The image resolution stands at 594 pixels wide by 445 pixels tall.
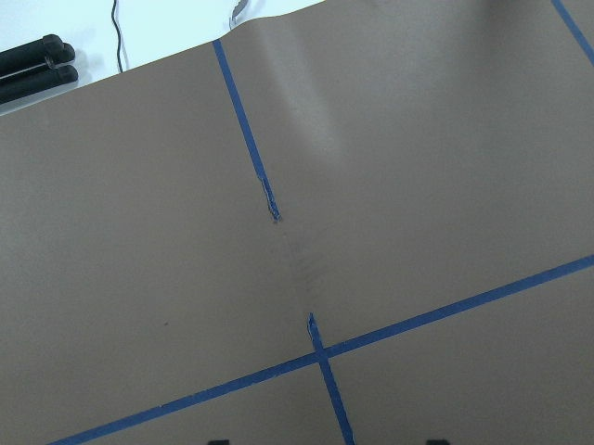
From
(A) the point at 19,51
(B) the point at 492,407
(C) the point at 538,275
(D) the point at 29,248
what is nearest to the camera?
(B) the point at 492,407

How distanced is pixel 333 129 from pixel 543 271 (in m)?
0.264

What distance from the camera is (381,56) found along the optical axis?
1.692ft

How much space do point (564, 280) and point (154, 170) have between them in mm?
453

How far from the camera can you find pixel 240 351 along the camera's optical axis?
0.437 meters

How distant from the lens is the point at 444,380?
16.09 inches

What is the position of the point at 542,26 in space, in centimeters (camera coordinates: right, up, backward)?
(28.6, 23.3, -50.2)

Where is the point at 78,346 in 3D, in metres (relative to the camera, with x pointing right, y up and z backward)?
(-0.231, -0.128, -0.456)

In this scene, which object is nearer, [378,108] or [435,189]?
[435,189]

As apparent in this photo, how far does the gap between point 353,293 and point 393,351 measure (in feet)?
0.224

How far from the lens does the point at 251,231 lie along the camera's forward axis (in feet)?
1.548

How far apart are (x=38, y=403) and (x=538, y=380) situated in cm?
49.5

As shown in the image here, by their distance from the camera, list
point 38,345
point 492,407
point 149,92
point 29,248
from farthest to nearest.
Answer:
point 149,92
point 29,248
point 38,345
point 492,407

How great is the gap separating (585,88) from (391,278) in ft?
1.002

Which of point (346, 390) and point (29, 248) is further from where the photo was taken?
point (29, 248)

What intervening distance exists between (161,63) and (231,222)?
9.32 inches

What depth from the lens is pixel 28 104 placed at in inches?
25.91

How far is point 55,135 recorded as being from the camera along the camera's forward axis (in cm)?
53.3

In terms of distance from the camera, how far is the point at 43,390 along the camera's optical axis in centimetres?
44.6

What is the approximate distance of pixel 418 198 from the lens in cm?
46.1

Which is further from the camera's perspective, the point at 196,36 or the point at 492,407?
the point at 196,36

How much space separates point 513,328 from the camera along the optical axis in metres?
0.415

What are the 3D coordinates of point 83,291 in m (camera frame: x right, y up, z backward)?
(-0.235, -0.073, -0.472)
